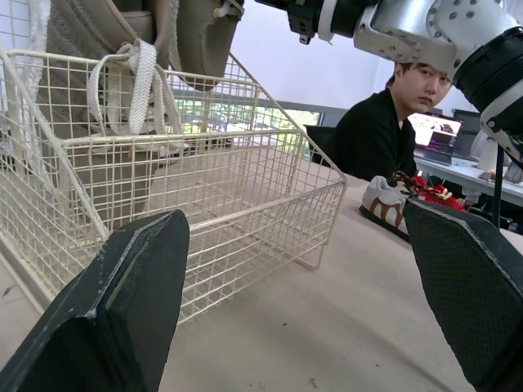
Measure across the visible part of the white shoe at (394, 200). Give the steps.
Real size ~ 7.1 cm
Opposite edges: (380, 225), (403, 185)
Apparent size = sqrt((403 - 380)**2 + (225 - 185)**2) = 46 px
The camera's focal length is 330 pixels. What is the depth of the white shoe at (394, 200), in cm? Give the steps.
Depth = focal length * real size / apparent size = 330 * 7.1 / 46 = 50.9 cm
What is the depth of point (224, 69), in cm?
32.0
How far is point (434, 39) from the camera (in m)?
0.255
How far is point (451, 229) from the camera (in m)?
0.076
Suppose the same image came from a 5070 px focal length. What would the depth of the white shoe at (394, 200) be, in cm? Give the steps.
Depth = focal length * real size / apparent size = 5070 * 7.1 / 46 = 782.5 cm
